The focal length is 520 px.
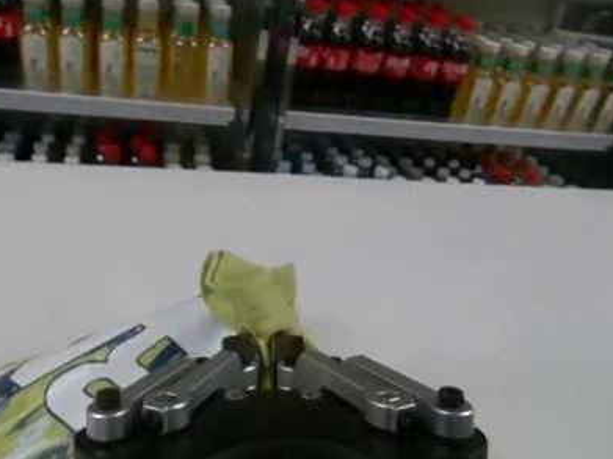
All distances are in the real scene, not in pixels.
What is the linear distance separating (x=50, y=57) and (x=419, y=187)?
745 mm

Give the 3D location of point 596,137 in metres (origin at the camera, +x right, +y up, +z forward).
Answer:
(0.715, 0.232, 1.397)

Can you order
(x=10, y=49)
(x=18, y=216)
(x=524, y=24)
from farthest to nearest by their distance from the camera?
(x=524, y=24), (x=10, y=49), (x=18, y=216)

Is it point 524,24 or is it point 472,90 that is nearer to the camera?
point 472,90

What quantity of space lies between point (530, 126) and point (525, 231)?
818 millimetres

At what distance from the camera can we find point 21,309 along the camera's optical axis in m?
0.342

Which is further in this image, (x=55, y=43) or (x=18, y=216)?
(x=55, y=43)

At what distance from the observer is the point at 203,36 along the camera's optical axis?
1038 millimetres

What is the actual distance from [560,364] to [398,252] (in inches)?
6.46

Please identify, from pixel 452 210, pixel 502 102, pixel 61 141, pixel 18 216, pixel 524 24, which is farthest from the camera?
pixel 524 24

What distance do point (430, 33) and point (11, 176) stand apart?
961 mm

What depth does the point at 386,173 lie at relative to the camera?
1.283m

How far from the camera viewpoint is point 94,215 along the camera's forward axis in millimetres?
469

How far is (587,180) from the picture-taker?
150.9cm

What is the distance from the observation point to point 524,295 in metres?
0.510

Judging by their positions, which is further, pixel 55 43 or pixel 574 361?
pixel 55 43

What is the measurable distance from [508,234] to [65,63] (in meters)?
0.842

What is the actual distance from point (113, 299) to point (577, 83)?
1.312m

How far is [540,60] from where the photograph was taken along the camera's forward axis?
128.0 cm

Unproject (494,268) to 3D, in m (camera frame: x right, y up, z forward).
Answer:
(0.183, -0.038, 0.544)

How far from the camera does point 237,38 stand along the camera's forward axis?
3.469ft

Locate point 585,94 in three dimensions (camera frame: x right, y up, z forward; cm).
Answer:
(67.0, 32.9, 135.5)

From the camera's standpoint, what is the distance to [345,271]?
1.573 feet
